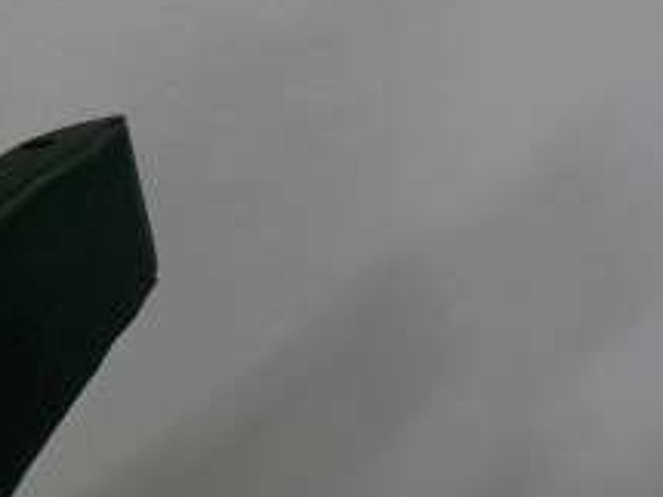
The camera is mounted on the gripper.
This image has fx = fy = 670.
**Quick one: depth of the point at column 547, row 387? Measure in cm.**
Around 13.8 centimeters.

**What's the depth to the point at column 208, row 310? Measure in cm.**
I'd say 14.9 centimeters.

**Depth to the point at column 390, row 430, please. Measure in cm.**
The point at column 390, row 430 sits about 13.8 centimeters away.

**Which of these is closer to the viewer: the point at column 146, row 430 or the point at column 575, row 4?**
Closer: the point at column 146, row 430

**What's the depth of the point at column 479, row 307 in this frame? Measure in cm.**
14.5 centimeters from the camera.

**Is the point at column 457, row 87 less than 7 centimeters from the camera?**
no

**Find the real distance, not the image one, between the point at column 457, row 87 and the point at column 390, row 430. Measure in cm.**
Roughly 8.3 centimeters in a straight line.

